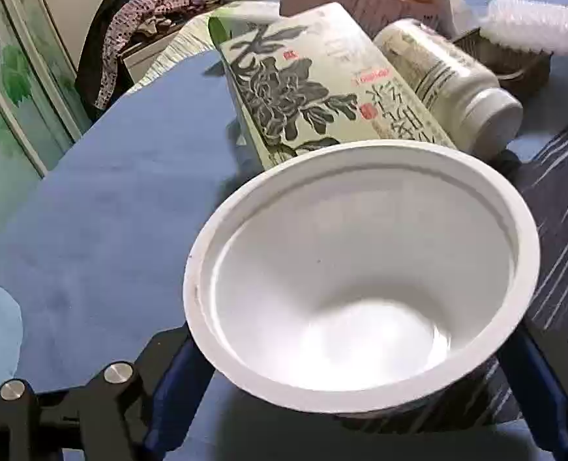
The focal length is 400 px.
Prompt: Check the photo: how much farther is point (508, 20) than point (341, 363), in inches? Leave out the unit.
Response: 2.7

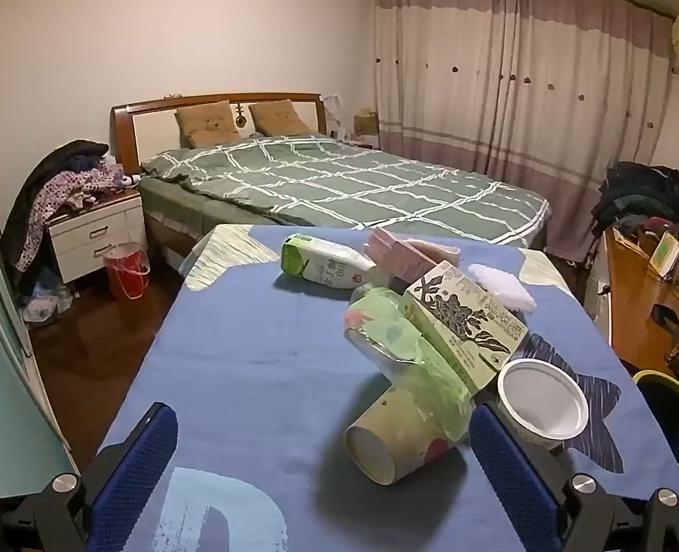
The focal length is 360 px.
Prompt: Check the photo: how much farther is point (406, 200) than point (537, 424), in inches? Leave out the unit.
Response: 51.8

